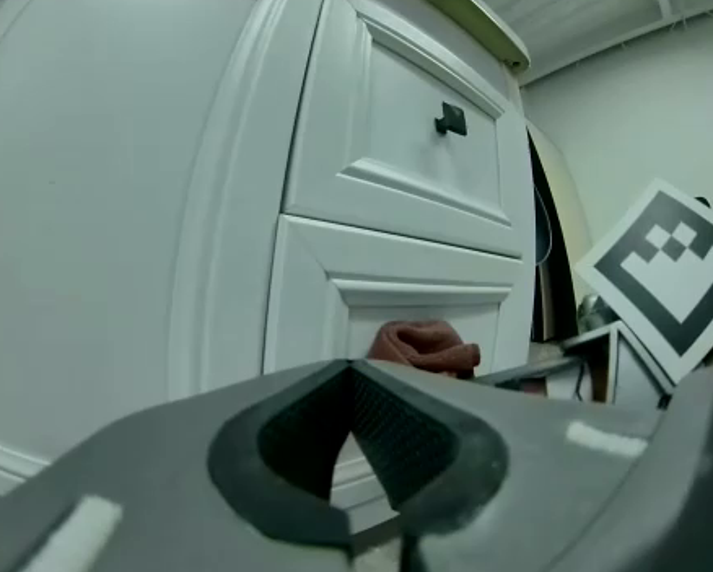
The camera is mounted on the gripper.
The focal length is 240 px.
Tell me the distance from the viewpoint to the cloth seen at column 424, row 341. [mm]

168 millimeters

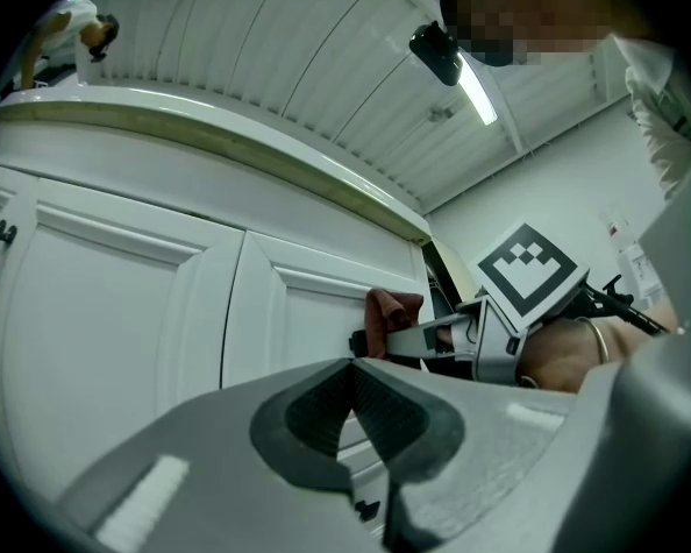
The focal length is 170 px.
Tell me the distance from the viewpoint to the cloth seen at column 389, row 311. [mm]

184 millimeters

